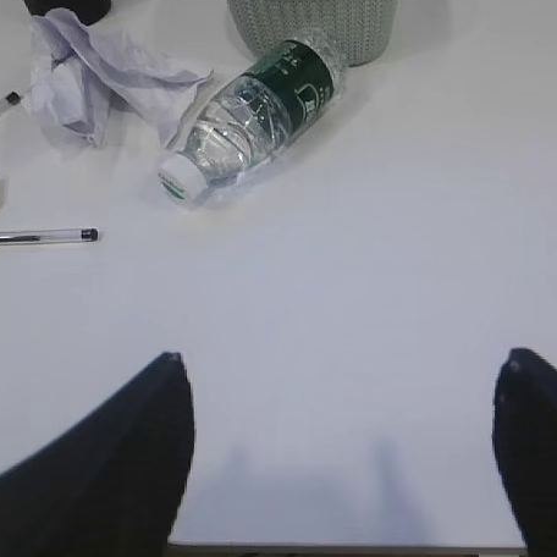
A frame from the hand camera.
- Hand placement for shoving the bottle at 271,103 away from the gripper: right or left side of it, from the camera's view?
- Right
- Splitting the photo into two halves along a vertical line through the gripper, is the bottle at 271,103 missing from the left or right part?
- Right
